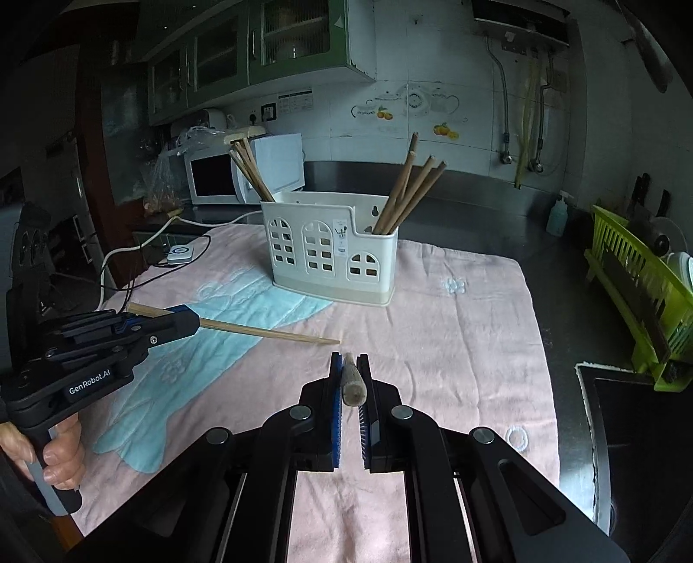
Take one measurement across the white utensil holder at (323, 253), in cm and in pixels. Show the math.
Physical size: about 15.7 cm
Edge pixels: (323, 297), (331, 192)
Apparent size = sqrt((331 - 323)^2 + (297 - 192)^2) = 105 px
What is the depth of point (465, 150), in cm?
84.1
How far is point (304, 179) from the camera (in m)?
1.08
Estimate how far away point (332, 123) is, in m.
0.96
